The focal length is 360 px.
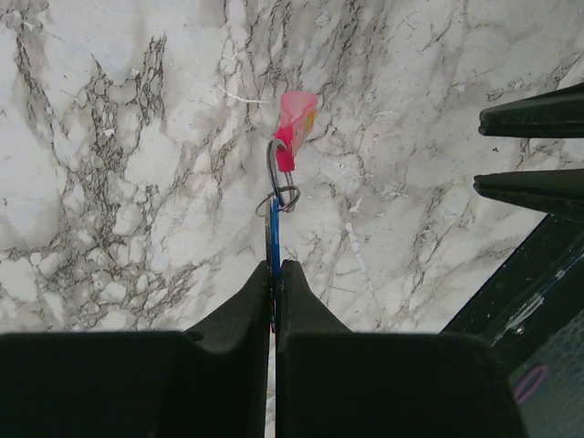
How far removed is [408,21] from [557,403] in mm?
536

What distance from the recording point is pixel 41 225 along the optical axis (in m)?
0.34

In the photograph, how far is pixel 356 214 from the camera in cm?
34.0

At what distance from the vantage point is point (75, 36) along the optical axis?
0.853 ft

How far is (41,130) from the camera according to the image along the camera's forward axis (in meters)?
0.29

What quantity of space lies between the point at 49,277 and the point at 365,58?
371mm

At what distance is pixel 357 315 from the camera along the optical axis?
15.87 inches

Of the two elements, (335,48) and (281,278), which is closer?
(281,278)

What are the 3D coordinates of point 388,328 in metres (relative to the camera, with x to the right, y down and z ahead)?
(0.108, 0.122, 0.415)

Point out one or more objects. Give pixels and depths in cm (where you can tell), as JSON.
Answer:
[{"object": "tag", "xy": [294, 123]}, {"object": "key", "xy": [275, 233], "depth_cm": 13.3}, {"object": "wire ring", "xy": [278, 178]}]

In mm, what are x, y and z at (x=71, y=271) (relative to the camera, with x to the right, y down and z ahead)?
(-230, 49, 364)

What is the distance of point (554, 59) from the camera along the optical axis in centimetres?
27.6

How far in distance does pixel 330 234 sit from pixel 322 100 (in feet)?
0.42

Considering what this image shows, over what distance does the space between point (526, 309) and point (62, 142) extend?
499 millimetres

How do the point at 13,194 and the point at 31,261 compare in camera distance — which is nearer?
the point at 13,194

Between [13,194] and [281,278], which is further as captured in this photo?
[13,194]

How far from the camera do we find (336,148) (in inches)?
12.09

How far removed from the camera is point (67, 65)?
269 mm
